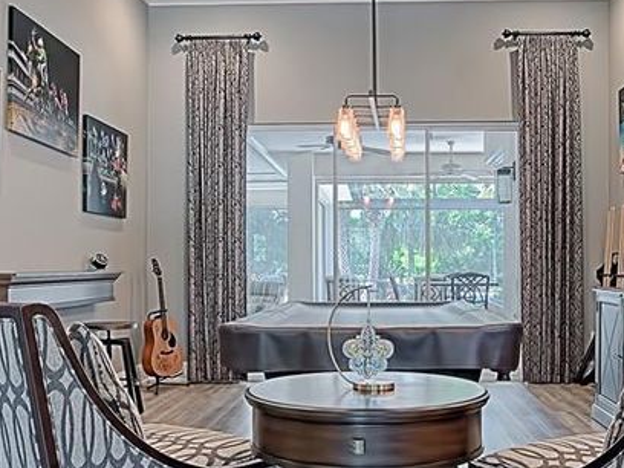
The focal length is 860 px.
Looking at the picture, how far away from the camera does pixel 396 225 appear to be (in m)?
8.11

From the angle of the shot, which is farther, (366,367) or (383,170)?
(383,170)

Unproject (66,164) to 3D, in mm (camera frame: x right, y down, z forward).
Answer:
(-1586, -441, 5650)

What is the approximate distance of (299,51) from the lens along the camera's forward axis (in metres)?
7.49

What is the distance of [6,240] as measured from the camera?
15.6 ft

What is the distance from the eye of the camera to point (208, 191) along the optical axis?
742 centimetres

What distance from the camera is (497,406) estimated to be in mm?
5858

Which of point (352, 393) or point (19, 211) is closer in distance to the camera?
point (352, 393)

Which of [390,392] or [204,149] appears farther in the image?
[204,149]

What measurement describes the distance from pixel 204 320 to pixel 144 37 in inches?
97.2

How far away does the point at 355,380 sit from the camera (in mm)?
2472

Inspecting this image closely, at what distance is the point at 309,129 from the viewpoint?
24.8 ft

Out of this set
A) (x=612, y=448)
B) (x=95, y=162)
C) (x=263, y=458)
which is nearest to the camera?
(x=612, y=448)

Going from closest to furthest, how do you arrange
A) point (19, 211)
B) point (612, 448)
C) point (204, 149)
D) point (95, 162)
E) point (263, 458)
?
point (612, 448)
point (263, 458)
point (19, 211)
point (95, 162)
point (204, 149)

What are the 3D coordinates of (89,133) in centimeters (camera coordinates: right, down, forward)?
(-154, -69, 607)

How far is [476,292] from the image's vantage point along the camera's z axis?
8002 millimetres

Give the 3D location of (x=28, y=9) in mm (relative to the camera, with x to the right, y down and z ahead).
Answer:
(-1631, -1283, 5091)

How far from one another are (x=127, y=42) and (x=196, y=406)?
9.74 feet

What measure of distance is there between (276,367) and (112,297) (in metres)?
2.79

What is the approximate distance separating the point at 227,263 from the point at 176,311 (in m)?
0.63

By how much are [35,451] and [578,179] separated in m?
6.05

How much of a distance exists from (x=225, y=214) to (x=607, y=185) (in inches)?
128

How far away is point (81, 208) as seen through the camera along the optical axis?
591 centimetres
